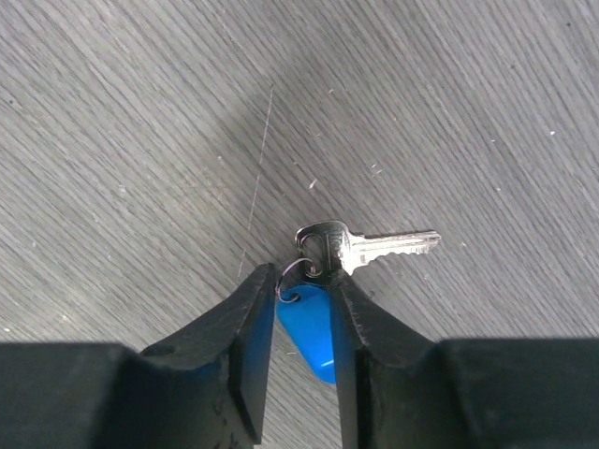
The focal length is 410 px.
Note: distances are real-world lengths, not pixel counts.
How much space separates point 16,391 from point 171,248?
0.384ft

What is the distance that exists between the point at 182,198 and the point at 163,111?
2.9 centimetres

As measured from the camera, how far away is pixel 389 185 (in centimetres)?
14.2

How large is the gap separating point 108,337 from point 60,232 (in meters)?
0.044

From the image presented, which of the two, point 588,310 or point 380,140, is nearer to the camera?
point 380,140

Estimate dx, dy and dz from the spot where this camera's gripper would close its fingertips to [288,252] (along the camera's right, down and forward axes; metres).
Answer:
(-0.004, -0.010, 0.000)

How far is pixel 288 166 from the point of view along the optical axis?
13.9 centimetres

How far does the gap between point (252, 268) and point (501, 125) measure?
3.98 inches

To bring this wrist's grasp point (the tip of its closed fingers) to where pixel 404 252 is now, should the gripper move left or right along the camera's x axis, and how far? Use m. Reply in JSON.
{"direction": "right", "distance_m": 0.039}

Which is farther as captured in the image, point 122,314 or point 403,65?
point 122,314

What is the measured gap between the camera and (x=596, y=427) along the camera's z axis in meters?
0.030

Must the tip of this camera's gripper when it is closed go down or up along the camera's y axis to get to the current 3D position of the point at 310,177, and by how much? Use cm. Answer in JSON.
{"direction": "up", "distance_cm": 3.6}

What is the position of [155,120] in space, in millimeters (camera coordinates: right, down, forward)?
(-47, -34, 134)

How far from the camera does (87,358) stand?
34 mm

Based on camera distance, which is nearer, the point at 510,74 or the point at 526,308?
the point at 510,74

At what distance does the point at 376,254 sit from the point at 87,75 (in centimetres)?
11.4

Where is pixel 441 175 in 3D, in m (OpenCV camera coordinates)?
(0.050, -0.017, 0.142)

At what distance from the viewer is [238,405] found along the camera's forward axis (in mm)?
78

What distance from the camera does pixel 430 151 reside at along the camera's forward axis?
5.47 inches

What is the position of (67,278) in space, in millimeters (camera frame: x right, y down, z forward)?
(-85, 20, 150)

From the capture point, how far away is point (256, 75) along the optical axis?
131 mm

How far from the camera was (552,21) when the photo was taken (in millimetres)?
127

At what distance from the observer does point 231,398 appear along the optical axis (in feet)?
0.232

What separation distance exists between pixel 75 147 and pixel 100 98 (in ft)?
0.061

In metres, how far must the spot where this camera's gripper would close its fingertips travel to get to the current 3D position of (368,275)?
0.026
